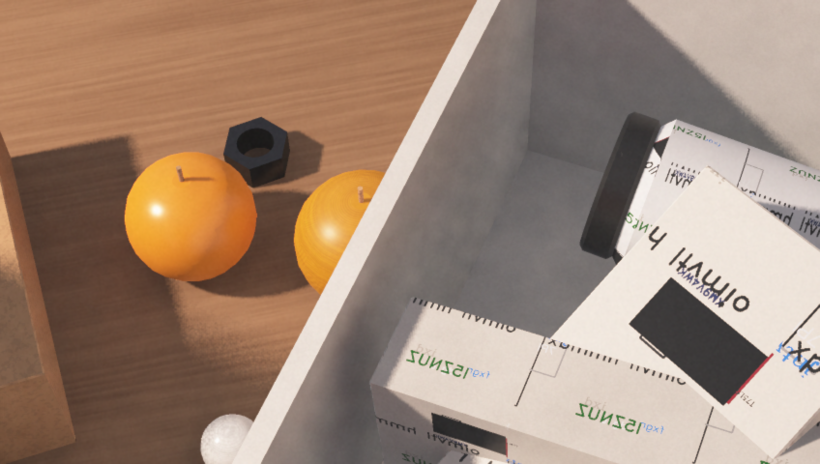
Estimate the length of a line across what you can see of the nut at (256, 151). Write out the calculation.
True size ≈ 3.5 cm
Opposite edges: (247, 122), (267, 182)
Size in the image = √((267 - 247)² + (182 - 122)²) = 63 px
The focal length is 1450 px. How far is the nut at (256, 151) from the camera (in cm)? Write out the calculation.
Distance = focal length · true size / size in the image = 1450 · 3.5 / 63 = 80.6 cm
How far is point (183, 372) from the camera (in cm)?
72.4
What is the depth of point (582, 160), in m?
0.786
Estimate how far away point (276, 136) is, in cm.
78.9
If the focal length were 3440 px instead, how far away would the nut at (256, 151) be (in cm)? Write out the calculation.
Distance = focal length · true size / size in the image = 3440 · 3.5 / 63 = 191.1 cm
